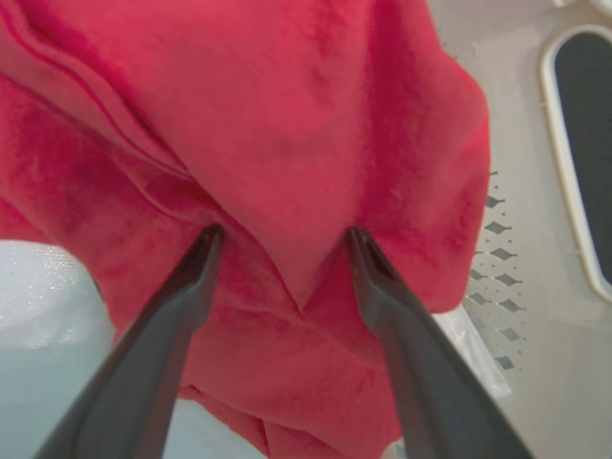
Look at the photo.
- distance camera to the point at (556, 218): 12.6 centimeters.
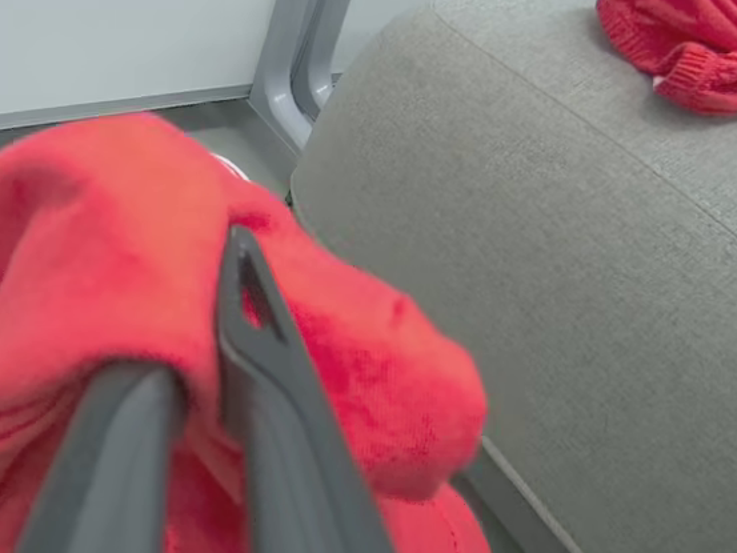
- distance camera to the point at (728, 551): 41.6 centimeters.
